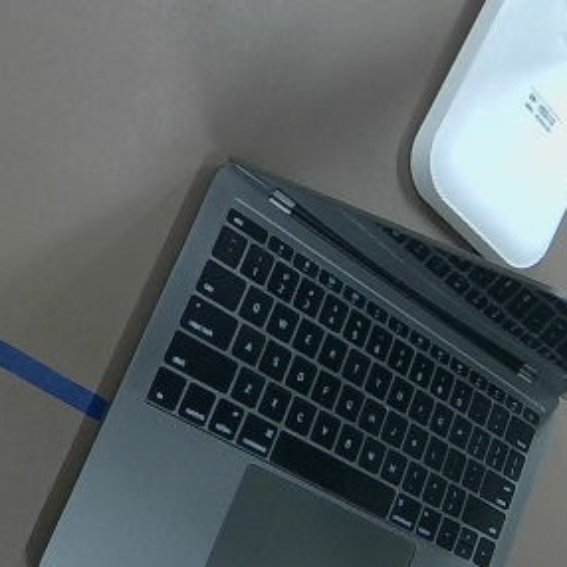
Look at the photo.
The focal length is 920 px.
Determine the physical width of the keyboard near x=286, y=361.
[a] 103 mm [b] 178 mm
a
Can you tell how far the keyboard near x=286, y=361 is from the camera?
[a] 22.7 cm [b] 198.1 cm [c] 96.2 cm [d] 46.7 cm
d
